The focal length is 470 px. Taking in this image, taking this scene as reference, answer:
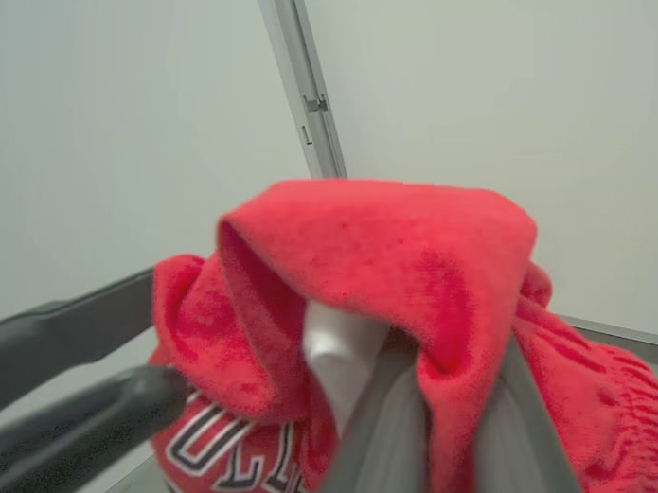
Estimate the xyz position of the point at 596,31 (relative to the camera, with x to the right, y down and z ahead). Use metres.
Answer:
(0.351, -0.287, 0.548)

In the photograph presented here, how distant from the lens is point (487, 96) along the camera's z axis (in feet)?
2.311

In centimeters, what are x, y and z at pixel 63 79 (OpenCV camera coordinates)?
(-32.0, -20.6, 63.7)

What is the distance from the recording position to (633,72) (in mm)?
538

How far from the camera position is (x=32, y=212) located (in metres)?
0.644

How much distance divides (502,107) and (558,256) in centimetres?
27.3

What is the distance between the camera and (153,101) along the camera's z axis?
2.329ft

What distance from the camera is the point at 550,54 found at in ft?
1.984

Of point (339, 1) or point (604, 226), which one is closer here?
point (604, 226)

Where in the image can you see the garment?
(387,245)

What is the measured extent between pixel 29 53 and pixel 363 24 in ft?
1.563

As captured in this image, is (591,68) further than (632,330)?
No

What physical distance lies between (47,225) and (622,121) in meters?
0.767

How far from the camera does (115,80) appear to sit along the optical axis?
673 mm

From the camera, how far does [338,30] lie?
2.797 feet

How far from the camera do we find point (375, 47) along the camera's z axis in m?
0.813

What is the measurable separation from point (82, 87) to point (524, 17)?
593mm

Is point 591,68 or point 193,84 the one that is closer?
point 591,68
